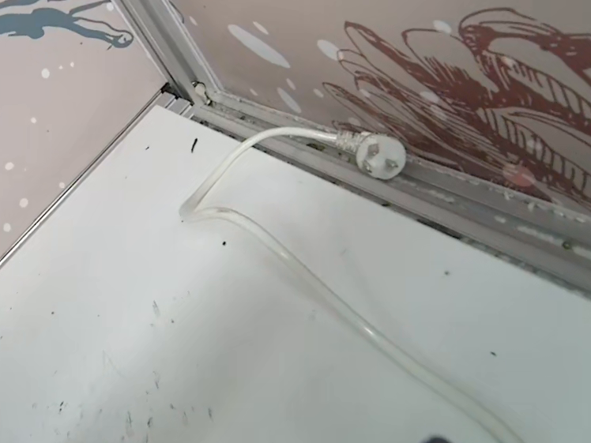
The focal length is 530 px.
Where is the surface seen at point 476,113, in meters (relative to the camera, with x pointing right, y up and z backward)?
(0.095, 0.059, -0.333)

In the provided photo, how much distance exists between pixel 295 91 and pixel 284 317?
20.1cm

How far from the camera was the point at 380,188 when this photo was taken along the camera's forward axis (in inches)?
14.56

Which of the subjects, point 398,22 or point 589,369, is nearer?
point 589,369

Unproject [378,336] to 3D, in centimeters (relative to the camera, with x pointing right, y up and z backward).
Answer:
(3.7, -5.2, -29.8)

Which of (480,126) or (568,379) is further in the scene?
(480,126)

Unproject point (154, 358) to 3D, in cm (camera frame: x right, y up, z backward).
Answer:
(-9.2, -8.3, -34.3)

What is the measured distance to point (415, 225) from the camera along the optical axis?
333 mm

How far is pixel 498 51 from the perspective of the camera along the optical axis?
0.28 metres

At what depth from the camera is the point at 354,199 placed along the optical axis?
358 mm

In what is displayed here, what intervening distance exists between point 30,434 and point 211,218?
0.615ft

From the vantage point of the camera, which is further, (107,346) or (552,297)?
(107,346)

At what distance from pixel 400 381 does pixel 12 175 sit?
1.311ft

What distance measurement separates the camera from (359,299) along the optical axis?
31.8 centimetres

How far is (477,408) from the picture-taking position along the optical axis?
268 mm

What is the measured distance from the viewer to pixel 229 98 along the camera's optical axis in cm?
55.7

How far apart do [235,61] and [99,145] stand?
6.75 inches

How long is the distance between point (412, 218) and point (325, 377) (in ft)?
0.33

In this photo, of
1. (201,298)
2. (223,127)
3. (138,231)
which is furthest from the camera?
(223,127)

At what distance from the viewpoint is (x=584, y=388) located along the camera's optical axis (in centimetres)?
26.3

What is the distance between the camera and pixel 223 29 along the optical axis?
1.496ft

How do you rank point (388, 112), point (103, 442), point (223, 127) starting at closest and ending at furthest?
1. point (103, 442)
2. point (388, 112)
3. point (223, 127)

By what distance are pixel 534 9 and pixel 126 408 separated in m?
0.29
